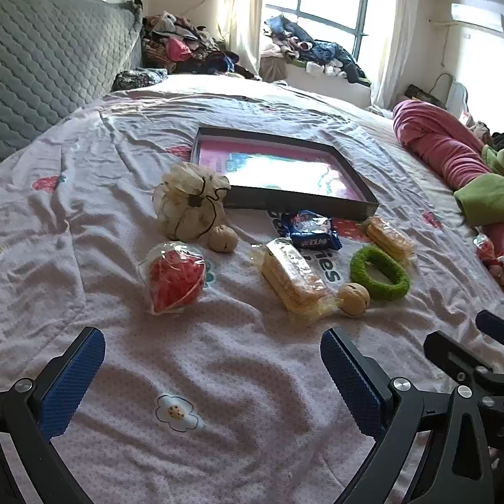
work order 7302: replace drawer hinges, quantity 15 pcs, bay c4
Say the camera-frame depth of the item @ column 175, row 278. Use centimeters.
~19.6 cm
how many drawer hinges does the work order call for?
it calls for 15 pcs.
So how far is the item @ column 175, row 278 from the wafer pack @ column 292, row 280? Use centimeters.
~10.4 cm
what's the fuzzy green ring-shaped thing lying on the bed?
it looks like a fuzzy green hair tie.
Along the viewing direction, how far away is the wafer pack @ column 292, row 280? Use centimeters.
~22.4 cm
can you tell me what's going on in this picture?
a gripper is over a bed with a patterned sheet, where wrapped snacks, walnuts, hair ties and a dark-framed tray are laid out, with piles of clothes in the background.
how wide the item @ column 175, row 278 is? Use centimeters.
~5.2 cm
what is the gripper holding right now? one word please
nothing
